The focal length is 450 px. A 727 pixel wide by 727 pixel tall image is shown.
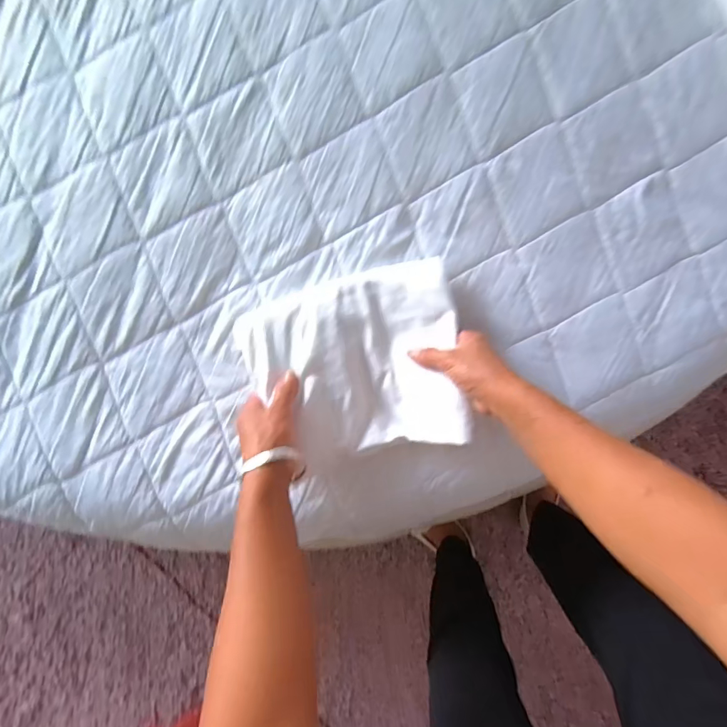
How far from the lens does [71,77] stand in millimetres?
529

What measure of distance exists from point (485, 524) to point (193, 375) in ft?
2.630

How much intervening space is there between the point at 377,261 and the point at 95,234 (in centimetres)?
33.1

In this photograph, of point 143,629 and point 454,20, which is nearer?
point 454,20

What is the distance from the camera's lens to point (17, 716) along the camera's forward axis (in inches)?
42.36

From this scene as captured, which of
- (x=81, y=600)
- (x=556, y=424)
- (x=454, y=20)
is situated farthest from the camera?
(x=81, y=600)

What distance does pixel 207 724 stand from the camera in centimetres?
31.0

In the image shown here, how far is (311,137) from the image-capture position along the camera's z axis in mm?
530

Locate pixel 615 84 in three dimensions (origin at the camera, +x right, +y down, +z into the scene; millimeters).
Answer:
(289, -320, 519)

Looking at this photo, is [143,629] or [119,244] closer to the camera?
[119,244]

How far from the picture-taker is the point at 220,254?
54.0cm

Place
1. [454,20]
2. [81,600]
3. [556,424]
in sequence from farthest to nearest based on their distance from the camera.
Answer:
[81,600] > [454,20] > [556,424]

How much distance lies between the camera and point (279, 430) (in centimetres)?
45.6

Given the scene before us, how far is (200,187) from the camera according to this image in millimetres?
532

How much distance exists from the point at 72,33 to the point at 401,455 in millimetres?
626

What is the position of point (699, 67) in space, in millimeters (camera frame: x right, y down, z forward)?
(384, -338, 517)

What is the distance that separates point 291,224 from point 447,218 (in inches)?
7.32

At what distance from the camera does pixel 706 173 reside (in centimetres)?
53.2

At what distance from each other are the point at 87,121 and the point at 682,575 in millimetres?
721

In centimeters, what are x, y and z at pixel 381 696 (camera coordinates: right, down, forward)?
(4.4, 79.9, 108.5)

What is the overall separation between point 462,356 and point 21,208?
20.92 inches

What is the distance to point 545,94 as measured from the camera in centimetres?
52.0
